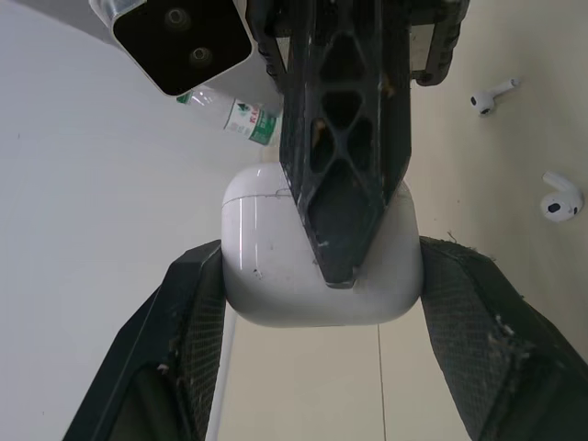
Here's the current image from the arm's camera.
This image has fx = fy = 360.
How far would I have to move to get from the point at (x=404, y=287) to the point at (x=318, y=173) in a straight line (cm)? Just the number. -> 3.6
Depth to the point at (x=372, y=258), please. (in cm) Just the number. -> 8.5
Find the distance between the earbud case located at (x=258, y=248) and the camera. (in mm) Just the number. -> 86
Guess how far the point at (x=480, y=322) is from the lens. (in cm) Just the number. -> 6.5
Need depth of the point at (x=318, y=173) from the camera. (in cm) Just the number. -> 7.2
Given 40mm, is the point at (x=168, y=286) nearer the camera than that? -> No
